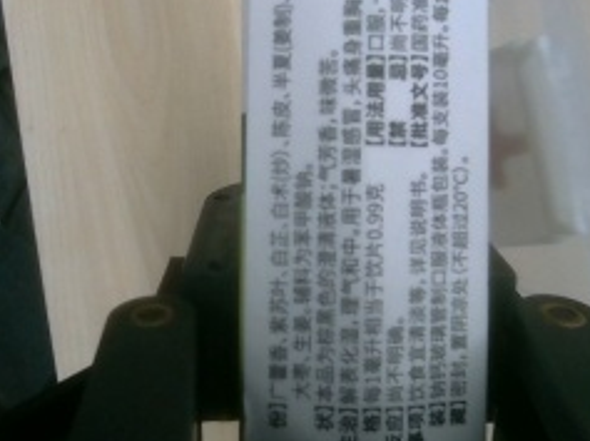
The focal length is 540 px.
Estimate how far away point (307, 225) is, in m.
0.068
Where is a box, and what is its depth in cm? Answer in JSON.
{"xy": [367, 178], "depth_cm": 6.8}
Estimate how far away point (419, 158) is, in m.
0.069
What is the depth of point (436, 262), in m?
0.069
